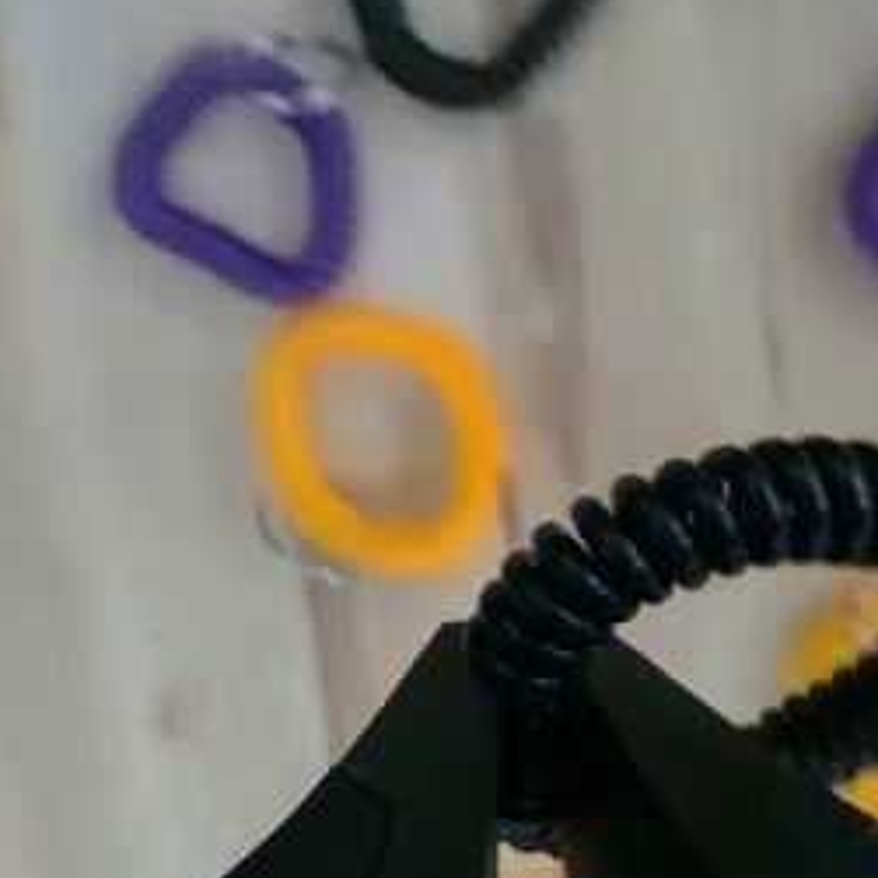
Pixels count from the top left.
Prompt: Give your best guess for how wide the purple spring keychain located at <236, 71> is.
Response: Approx. 4.9 cm.

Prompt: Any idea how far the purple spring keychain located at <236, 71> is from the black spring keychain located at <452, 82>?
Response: Approx. 4.3 cm.

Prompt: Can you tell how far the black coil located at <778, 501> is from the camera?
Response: Approx. 9.7 cm.

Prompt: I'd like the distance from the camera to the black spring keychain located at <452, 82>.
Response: Approx. 21.4 cm.

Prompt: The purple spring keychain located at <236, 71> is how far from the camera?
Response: Approx. 22.1 cm.

